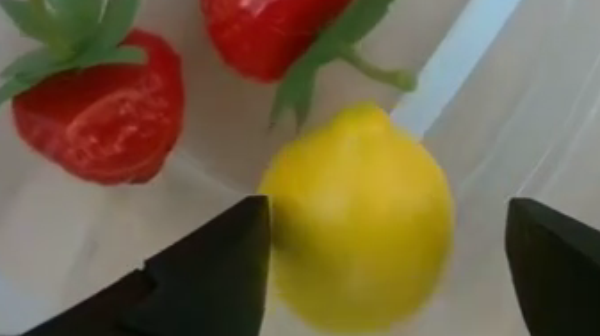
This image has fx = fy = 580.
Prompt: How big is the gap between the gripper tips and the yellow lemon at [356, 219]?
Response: Around 0.7 centimetres

